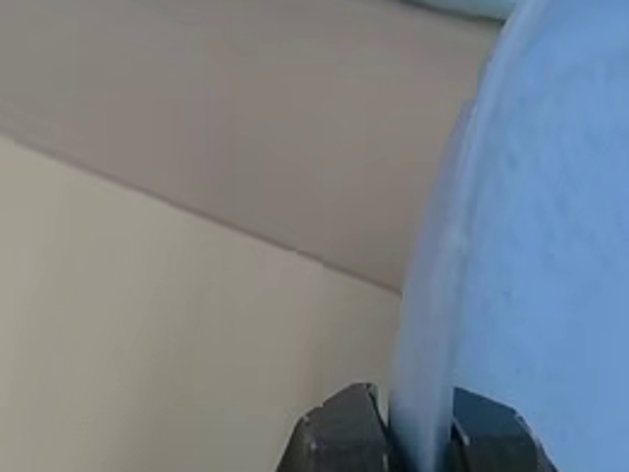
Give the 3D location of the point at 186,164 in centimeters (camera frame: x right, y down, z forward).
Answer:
(-3.6, -2.0, 27.8)

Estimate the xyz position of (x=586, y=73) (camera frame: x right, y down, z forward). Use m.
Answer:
(0.041, -0.024, 0.147)

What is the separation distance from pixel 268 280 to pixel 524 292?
0.457 feet

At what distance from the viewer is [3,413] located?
0.201 metres

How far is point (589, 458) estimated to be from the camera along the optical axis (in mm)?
124

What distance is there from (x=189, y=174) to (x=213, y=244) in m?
0.026

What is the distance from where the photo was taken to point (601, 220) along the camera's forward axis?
0.470 feet

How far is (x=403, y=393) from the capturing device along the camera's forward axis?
0.270 ft

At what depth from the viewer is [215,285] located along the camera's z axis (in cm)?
25.1

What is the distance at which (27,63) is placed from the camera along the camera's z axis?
279 millimetres

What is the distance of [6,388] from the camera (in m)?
0.205

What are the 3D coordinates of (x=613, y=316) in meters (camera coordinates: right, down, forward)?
(0.043, 0.012, 0.138)

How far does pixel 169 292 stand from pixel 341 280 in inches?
2.06

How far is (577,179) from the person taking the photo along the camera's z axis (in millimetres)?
142

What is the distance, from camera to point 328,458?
7.5 cm
